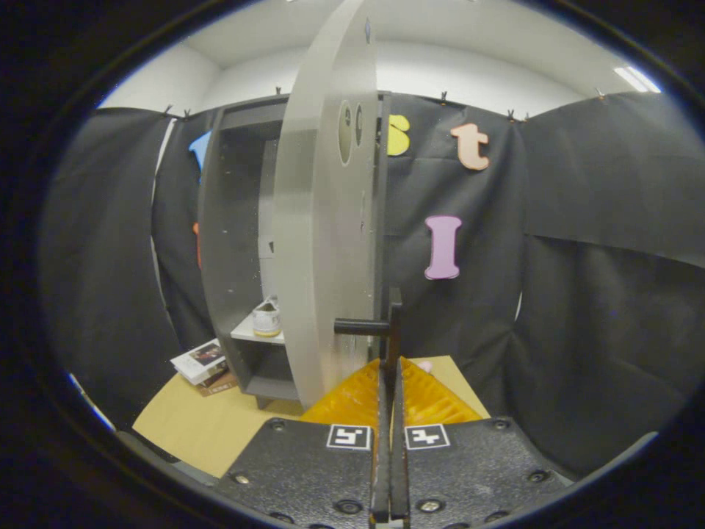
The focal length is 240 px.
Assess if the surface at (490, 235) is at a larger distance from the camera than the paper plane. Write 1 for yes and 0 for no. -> not in this picture
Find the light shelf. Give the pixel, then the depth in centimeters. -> (247, 333), 54 cm
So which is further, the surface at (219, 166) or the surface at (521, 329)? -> the surface at (521, 329)
